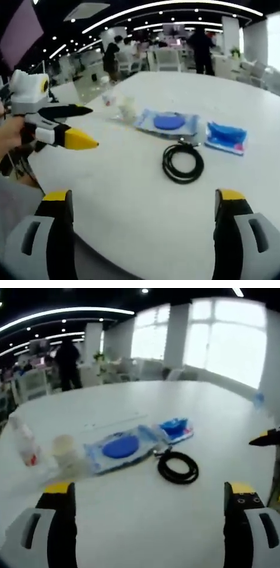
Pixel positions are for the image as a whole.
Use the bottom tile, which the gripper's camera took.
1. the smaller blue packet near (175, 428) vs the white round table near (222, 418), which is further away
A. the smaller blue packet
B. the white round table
B
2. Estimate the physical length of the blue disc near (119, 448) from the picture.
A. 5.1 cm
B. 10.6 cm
B
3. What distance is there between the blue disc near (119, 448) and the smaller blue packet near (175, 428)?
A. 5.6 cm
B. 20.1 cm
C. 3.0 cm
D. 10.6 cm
B
